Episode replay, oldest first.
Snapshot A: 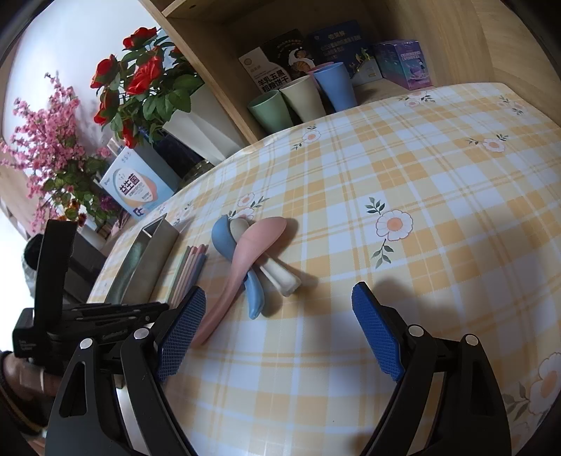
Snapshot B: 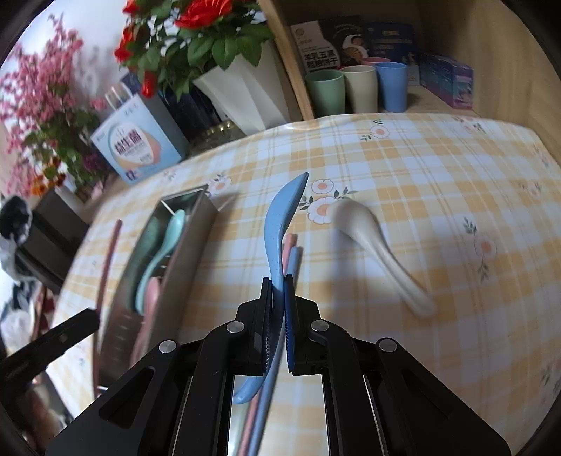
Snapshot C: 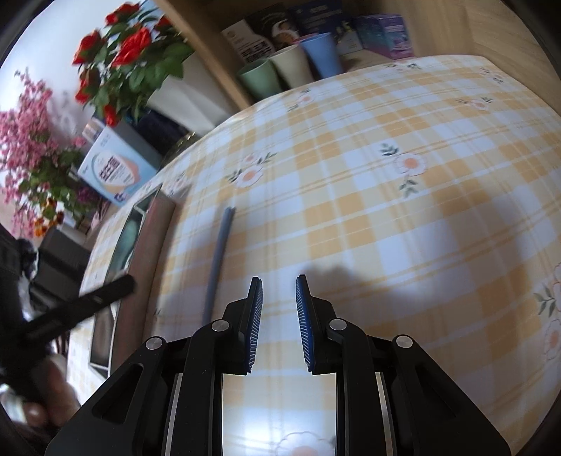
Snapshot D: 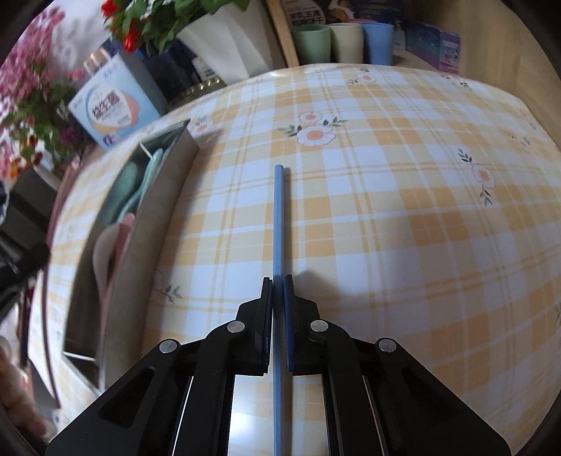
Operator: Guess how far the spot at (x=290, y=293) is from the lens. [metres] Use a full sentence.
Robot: The estimated depth of the spot at (x=290, y=293) from the camera is 0.10 metres.
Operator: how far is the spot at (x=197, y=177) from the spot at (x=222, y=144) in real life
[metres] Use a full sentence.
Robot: Measured point to point, the spot at (x=222, y=144) and the spot at (x=197, y=177) are 0.05 metres apart.
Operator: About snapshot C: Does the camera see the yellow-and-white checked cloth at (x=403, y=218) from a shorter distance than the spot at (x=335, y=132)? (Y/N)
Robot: Y
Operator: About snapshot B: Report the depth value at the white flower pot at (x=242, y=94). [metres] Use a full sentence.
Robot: Looking through the camera, the white flower pot at (x=242, y=94) is about 0.31 metres away.
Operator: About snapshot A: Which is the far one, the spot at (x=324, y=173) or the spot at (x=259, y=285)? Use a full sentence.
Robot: Between the spot at (x=324, y=173) and the spot at (x=259, y=285), the one lying at greater depth is the spot at (x=324, y=173).
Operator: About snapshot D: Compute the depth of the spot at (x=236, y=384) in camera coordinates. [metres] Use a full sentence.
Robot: Judging by eye, the spot at (x=236, y=384) is 0.11 metres from the camera.
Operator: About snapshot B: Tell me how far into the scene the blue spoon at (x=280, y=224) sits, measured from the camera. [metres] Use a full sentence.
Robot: The camera sees the blue spoon at (x=280, y=224) at a depth of 0.13 metres.
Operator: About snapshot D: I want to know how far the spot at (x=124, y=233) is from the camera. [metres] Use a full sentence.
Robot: Relative to the camera, the spot at (x=124, y=233) sits at a depth of 0.18 metres.
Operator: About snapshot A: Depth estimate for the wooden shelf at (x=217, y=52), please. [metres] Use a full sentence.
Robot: From where the picture was taken, the wooden shelf at (x=217, y=52) is about 0.33 metres away.
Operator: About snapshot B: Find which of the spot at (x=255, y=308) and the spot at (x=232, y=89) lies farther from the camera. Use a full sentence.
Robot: Between the spot at (x=255, y=308) and the spot at (x=232, y=89), the greater distance from the camera belongs to the spot at (x=232, y=89).
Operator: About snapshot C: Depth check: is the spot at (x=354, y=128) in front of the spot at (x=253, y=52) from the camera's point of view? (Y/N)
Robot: Y
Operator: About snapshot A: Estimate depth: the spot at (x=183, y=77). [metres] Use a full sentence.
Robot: Along the camera's viewing axis, the spot at (x=183, y=77) is 0.27 metres out.
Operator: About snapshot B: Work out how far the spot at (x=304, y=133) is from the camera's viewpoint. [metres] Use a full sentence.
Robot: The range from the camera to the spot at (x=304, y=133) is 0.32 metres.
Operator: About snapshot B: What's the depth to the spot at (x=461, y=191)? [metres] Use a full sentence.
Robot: The spot at (x=461, y=191) lies at roughly 0.18 metres from the camera.
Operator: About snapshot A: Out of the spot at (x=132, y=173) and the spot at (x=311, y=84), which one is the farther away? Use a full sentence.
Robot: Measured from the camera, the farther of the spot at (x=132, y=173) and the spot at (x=311, y=84) is the spot at (x=132, y=173).
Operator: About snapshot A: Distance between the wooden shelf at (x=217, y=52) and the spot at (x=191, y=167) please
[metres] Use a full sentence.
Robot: From the wooden shelf at (x=217, y=52) to the spot at (x=191, y=167) it is 0.44 metres.
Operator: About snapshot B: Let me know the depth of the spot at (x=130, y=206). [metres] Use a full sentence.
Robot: Judging by eye, the spot at (x=130, y=206) is 0.42 metres from the camera.
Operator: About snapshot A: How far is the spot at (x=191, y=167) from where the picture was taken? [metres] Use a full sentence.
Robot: From where the picture was taken, the spot at (x=191, y=167) is about 0.70 metres away.
